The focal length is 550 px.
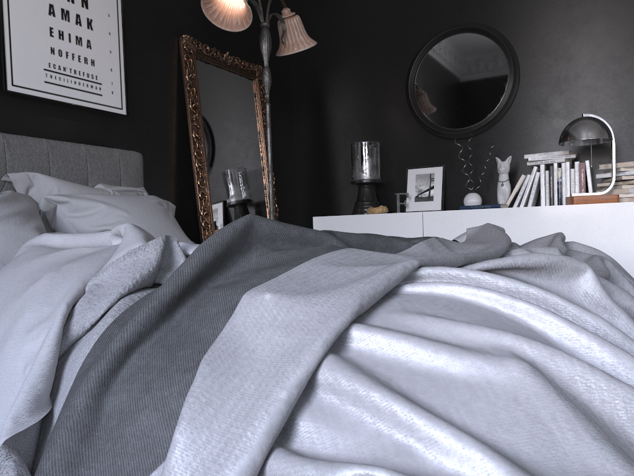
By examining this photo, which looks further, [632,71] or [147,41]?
[632,71]

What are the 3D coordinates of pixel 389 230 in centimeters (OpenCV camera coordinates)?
(55, -14, 416)

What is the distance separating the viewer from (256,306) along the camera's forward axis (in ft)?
2.91

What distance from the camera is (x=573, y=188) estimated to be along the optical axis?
382cm

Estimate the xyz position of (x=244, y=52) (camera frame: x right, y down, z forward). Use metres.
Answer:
(-0.60, -1.64, 4.58)

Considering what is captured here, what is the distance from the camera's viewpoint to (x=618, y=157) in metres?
3.97

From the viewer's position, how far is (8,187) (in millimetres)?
2623

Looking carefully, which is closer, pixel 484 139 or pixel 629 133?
pixel 629 133

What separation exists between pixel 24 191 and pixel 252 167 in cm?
209

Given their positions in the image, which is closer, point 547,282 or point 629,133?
point 547,282

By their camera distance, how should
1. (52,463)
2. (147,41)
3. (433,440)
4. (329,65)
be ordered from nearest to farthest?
(433,440)
(52,463)
(147,41)
(329,65)

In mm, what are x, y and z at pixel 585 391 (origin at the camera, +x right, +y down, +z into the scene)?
(359, 190, 734)

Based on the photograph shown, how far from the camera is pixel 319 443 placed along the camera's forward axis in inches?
27.1

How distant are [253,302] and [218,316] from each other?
8 centimetres

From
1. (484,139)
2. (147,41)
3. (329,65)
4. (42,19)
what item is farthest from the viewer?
(329,65)

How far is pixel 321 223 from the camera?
14.6 feet

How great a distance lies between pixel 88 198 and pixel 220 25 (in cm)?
154

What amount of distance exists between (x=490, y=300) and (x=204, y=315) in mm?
492

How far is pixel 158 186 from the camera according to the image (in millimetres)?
3710

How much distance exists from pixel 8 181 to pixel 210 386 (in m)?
2.33

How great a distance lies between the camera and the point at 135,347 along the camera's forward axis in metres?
0.93

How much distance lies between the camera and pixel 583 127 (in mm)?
3465

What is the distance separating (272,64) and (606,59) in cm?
270
